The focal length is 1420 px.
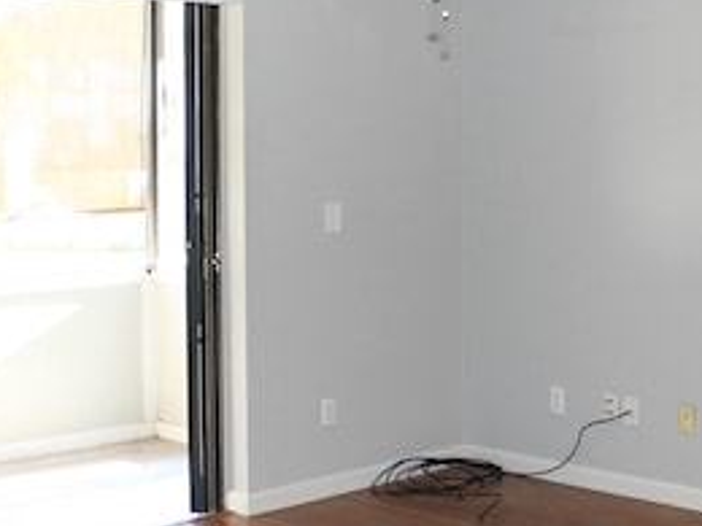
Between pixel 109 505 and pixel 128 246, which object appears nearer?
pixel 109 505

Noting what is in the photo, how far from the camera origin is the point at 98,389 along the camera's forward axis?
681 centimetres

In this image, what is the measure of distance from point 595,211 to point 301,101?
4.14ft

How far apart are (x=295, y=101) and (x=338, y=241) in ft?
1.97

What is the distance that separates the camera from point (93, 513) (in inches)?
220

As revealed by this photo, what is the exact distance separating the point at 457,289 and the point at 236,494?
1374 millimetres

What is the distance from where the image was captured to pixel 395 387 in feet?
19.6

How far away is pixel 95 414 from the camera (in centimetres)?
681

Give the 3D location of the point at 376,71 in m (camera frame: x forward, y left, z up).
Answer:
(5.81, -0.11, 0.79)

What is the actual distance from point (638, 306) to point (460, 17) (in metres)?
1.49

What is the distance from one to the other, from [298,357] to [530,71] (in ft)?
5.02

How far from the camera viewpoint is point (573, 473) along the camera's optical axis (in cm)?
585

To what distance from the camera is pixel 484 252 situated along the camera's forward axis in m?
6.11

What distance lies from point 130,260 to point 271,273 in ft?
5.20

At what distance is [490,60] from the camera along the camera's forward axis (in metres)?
6.03

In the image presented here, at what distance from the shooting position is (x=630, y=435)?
222 inches

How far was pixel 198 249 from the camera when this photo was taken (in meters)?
5.46

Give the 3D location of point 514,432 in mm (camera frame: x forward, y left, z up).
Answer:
(6083, -700, -728)

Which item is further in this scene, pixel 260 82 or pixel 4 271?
pixel 4 271

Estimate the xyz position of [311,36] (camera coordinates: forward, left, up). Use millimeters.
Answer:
(5573, 153, 892)
